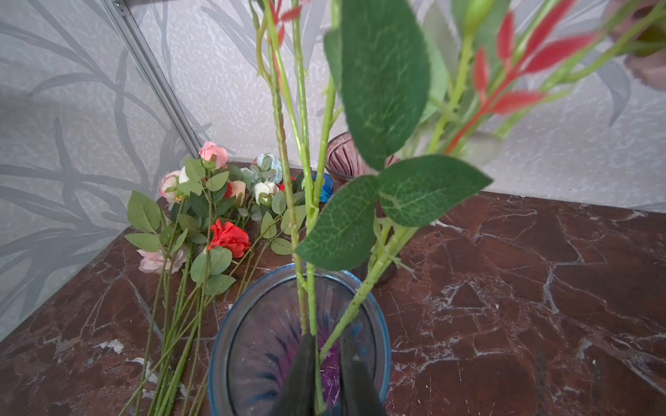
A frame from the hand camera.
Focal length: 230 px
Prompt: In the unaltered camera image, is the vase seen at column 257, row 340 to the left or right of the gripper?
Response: Left

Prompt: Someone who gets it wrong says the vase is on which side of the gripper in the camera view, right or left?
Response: Right

